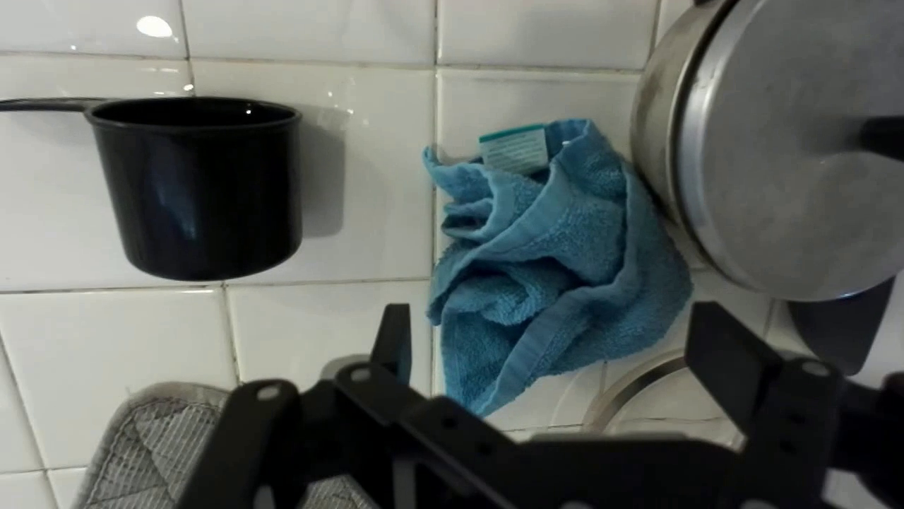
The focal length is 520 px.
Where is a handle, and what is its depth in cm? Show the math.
Pixel: (883, 128)
Edges: (881, 117), (881, 154)
Span in pixels = 154 - 117 = 37 px
Actual span ≈ 1.5 cm
Depth = focal length * actual span / span in pixels = 520 * 1.5 / 37 = 21.1 cm
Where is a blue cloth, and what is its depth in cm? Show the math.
Pixel: (560, 285)
Edges: (432, 287), (663, 229)
Span in pixels = sqrt((663 - 432)^2 + (287 - 229)^2) = 238 px
Actual span ≈ 11.9 cm
Depth = focal length * actual span / span in pixels = 520 * 11.9 / 238 = 26.0 cm
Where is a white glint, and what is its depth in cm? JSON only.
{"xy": [152, 25], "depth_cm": 22.5}
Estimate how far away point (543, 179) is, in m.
0.27
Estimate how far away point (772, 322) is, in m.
0.34
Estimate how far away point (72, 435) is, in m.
0.29
